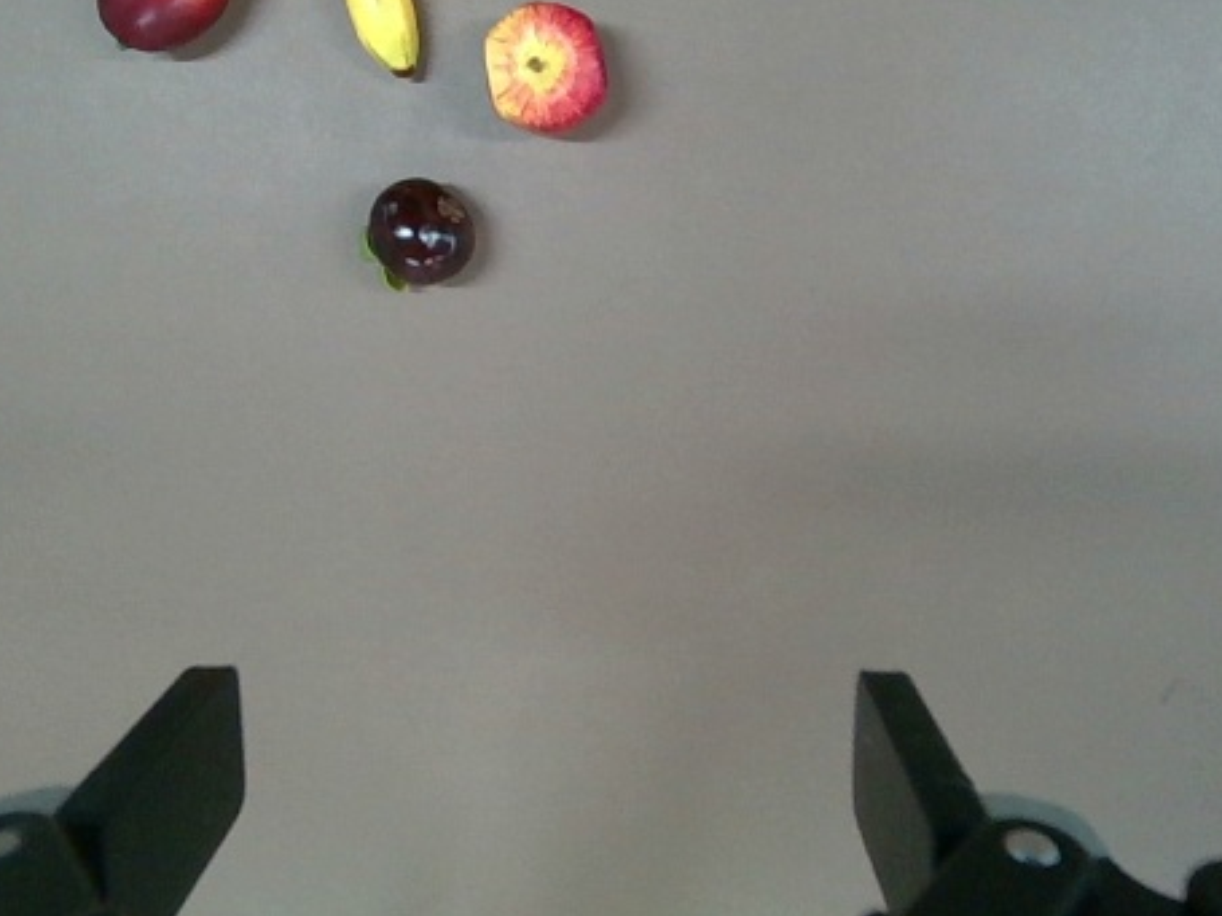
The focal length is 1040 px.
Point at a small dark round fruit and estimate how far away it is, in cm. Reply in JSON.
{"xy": [423, 224], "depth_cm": 57.3}
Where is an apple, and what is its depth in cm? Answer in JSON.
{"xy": [546, 76], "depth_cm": 54.6}
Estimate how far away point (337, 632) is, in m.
0.66
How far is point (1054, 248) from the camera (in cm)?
60.2
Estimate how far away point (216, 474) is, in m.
0.65
